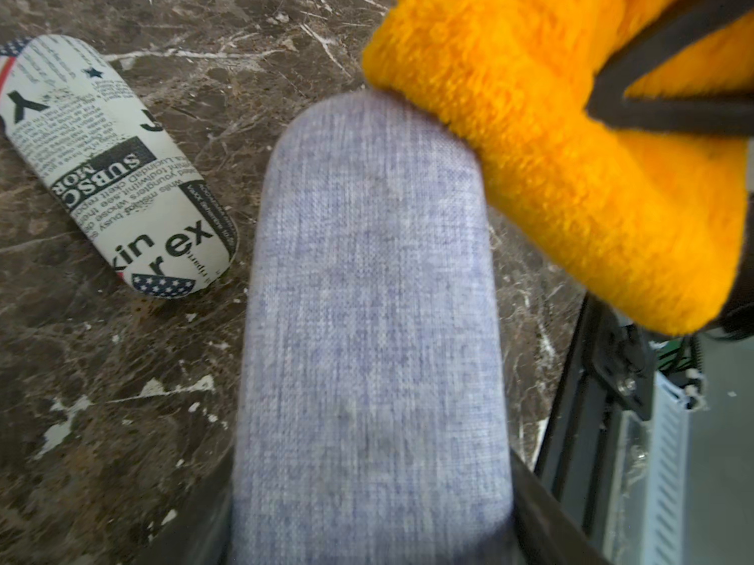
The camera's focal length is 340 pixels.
The forward offset of the fluffy orange cloth @ <569, 145> from the gripper's fingertips along the gripper's axis is 26 mm.
The newspaper-print case @ <100, 162> sits 174 mm from the gripper's fingertips.
From the fingertips, the distance to the pale lavender fabric eyeglass case @ <370, 328> comes to 44 mm.
The horizontal and vertical correction to target the fluffy orange cloth @ <569, 145> is 50 mm to the right and 75 mm up.
